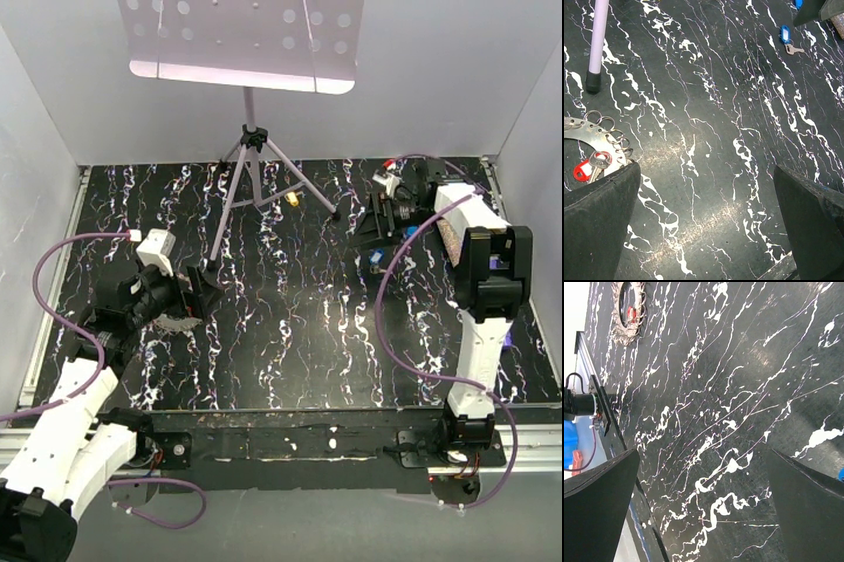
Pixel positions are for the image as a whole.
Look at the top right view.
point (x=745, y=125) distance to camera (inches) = 15
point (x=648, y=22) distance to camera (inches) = 15
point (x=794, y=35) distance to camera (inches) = 20
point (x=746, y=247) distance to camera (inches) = 13
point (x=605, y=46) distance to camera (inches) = 13
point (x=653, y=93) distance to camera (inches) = 14
